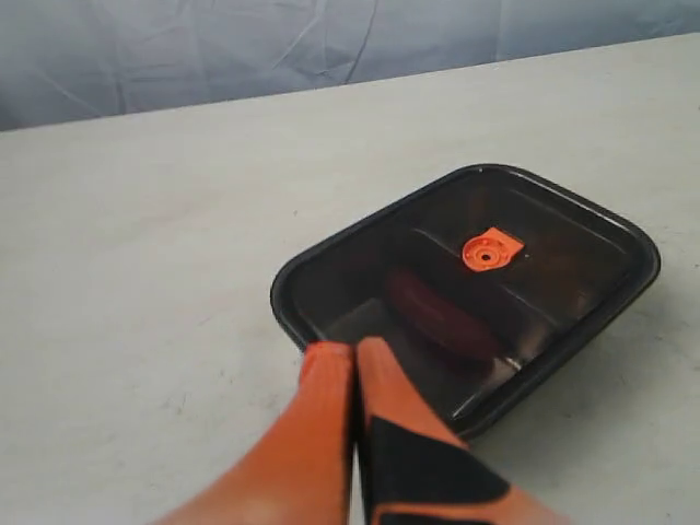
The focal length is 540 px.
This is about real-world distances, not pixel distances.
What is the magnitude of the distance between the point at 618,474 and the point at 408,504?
29.6 cm

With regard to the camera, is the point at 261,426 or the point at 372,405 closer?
the point at 372,405

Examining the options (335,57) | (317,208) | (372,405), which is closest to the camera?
(372,405)

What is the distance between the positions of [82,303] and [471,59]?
58.9cm

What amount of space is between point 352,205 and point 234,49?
1.026ft

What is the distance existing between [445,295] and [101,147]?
1.343ft

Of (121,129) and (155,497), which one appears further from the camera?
(121,129)

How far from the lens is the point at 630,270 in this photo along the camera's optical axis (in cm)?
33.8

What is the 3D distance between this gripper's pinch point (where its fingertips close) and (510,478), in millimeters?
225

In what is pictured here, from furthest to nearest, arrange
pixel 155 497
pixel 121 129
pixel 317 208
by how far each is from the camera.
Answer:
pixel 121 129
pixel 317 208
pixel 155 497

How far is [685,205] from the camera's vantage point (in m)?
0.472

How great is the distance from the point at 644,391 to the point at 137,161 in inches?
19.06

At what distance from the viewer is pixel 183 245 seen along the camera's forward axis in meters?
0.454

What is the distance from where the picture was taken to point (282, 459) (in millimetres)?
72

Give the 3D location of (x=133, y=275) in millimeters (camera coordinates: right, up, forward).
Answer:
(-170, -29, 429)

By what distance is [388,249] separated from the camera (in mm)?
380

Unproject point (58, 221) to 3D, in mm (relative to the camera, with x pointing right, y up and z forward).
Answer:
(-257, 15, 481)

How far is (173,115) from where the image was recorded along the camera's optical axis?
2.041 ft

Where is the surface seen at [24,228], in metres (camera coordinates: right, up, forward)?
(-0.283, 0.009, 0.476)

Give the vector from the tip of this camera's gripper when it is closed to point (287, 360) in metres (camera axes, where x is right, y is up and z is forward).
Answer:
(-0.043, -0.051, 0.245)

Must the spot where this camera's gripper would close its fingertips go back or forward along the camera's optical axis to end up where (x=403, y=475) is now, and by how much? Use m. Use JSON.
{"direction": "back", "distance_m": 0.052}

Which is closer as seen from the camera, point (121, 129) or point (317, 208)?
point (317, 208)

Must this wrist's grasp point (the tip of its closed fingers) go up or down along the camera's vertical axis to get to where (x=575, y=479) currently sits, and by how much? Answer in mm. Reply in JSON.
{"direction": "down", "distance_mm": 101}

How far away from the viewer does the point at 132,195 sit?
0.508 meters

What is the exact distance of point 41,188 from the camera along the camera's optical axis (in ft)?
1.702

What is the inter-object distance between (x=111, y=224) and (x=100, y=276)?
6.4cm

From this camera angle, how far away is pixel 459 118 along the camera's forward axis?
23.48 inches
